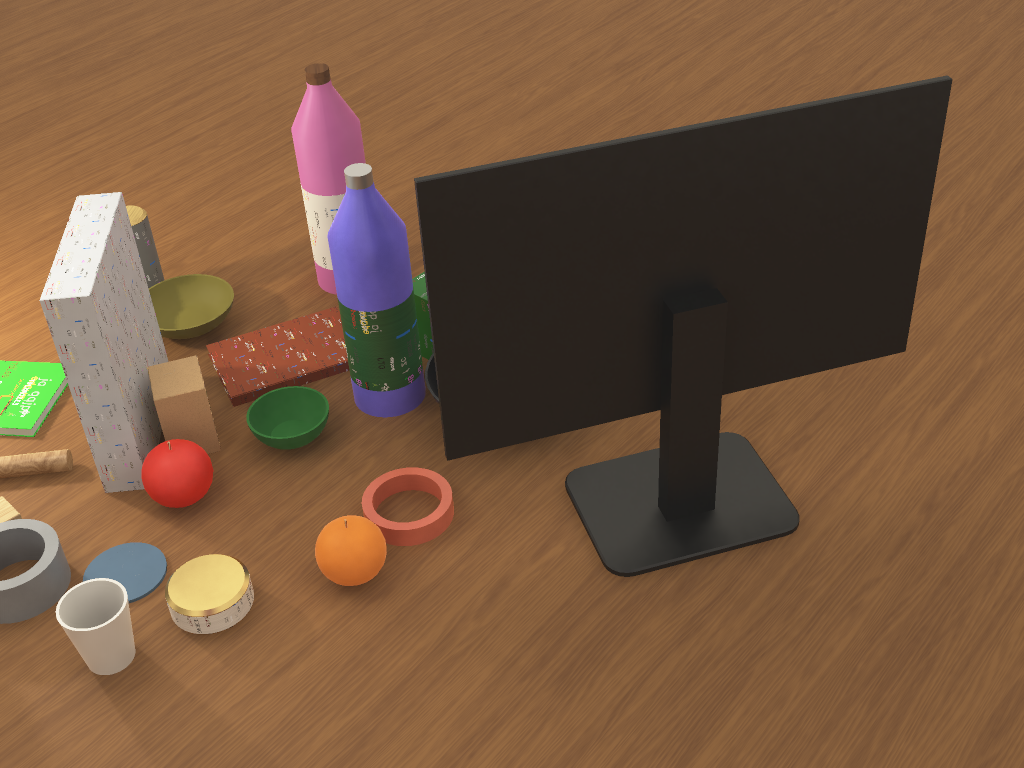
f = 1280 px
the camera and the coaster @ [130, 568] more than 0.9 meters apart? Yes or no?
Yes.
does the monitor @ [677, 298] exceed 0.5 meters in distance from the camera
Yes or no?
Yes.
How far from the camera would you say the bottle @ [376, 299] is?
That's 1.43 meters.
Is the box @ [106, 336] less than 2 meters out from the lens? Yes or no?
Yes.
